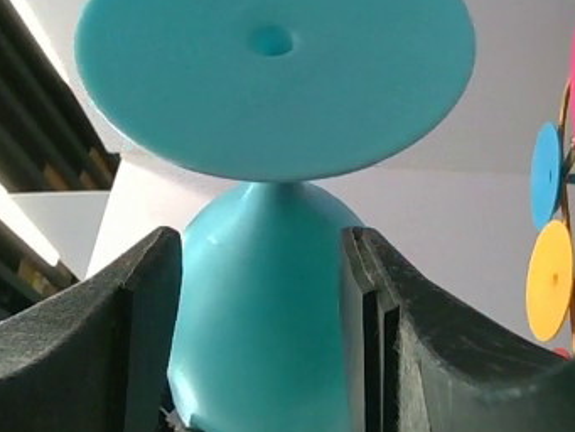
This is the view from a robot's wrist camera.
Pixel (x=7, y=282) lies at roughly 268 centimeters from the camera.
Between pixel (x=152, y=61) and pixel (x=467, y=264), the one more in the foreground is pixel (x=152, y=61).
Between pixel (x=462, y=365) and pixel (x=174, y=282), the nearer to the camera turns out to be pixel (x=462, y=365).
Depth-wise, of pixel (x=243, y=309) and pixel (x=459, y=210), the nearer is pixel (x=243, y=309).
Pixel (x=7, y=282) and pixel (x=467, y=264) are 221 centimeters apart.
